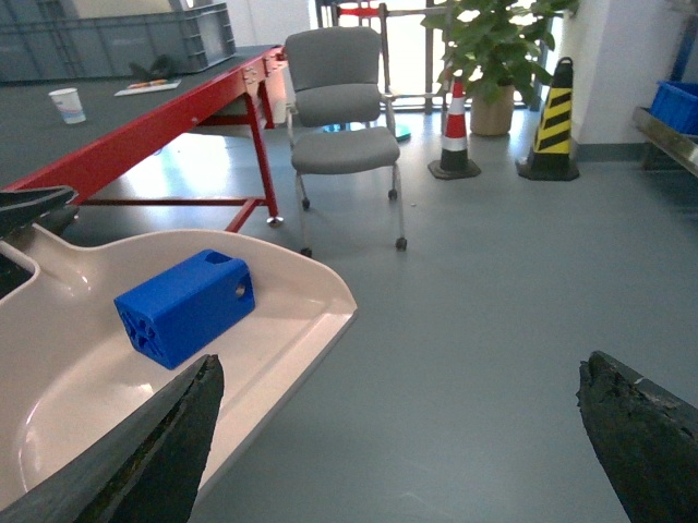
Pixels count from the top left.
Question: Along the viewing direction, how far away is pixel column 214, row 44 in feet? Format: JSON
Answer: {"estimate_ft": 6.0}

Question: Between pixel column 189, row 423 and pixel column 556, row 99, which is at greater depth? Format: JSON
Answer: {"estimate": "pixel column 556, row 99"}

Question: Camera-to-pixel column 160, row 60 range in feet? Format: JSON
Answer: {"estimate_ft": 5.5}

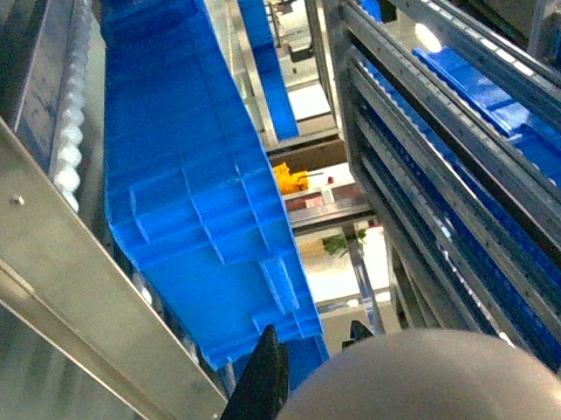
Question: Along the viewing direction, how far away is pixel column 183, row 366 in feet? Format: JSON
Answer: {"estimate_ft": 1.6}

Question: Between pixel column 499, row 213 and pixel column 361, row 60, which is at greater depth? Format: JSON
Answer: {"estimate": "pixel column 361, row 60"}

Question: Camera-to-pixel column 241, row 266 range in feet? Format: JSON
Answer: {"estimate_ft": 1.6}

